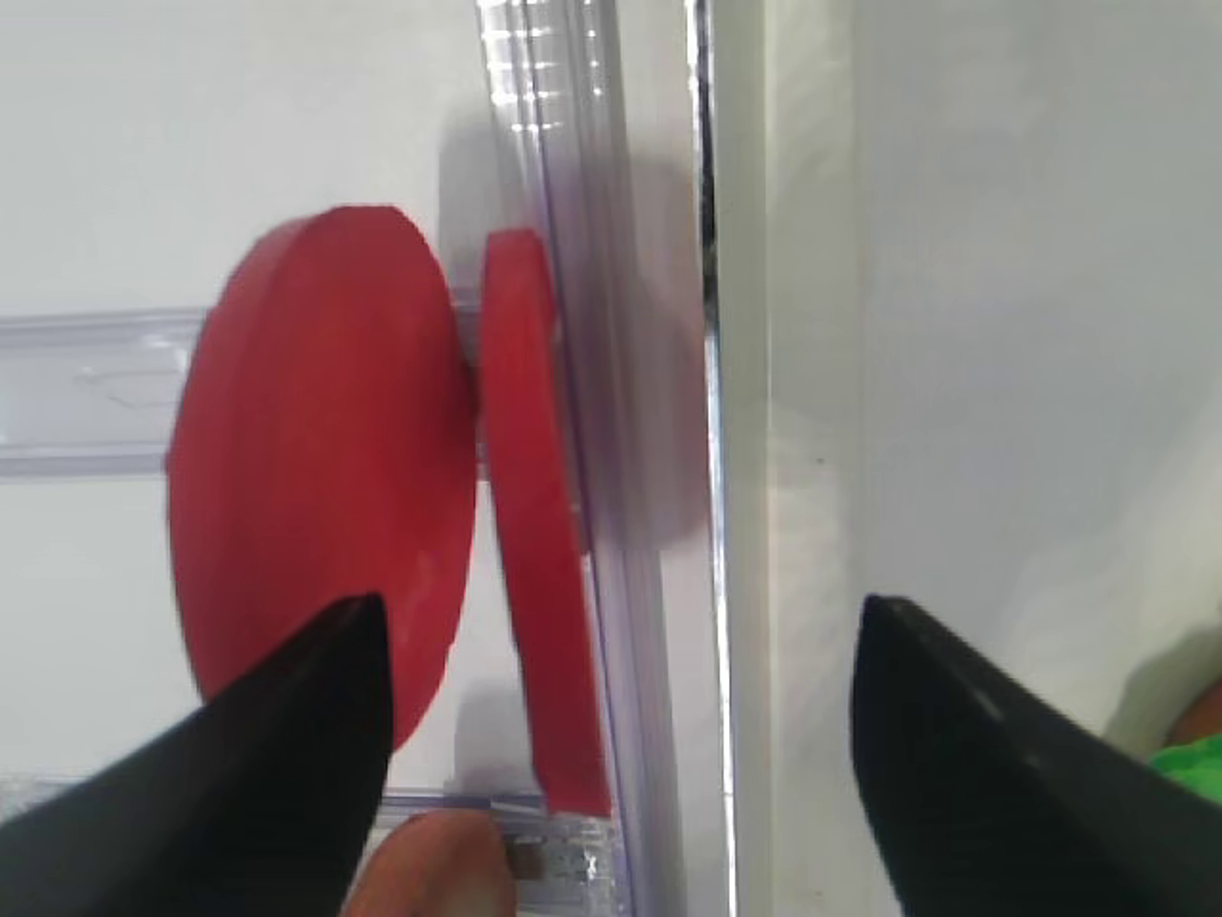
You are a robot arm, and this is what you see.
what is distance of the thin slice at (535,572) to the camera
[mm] It's roughly 105 mm from the lens.
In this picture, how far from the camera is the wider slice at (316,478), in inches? 4.4 in, roughly.
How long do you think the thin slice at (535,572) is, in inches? It comes to about 3.1 in.
